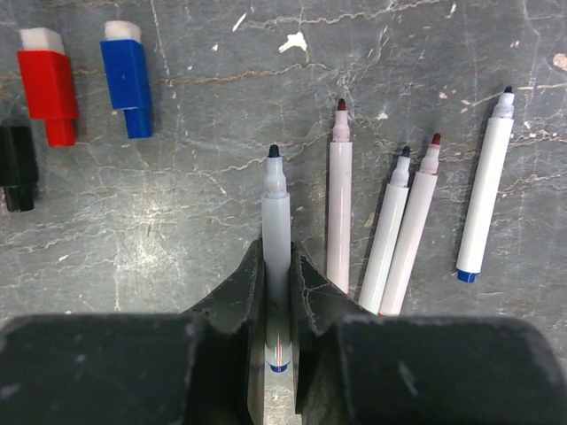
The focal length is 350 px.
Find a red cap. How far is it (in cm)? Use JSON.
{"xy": [44, 68], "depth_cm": 12.1}
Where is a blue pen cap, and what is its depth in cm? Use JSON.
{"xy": [122, 55], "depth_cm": 12.2}
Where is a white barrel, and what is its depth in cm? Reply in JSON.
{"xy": [396, 195], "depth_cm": 14.5}
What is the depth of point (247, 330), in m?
0.06
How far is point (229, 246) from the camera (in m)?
0.15
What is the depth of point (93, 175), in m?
0.14
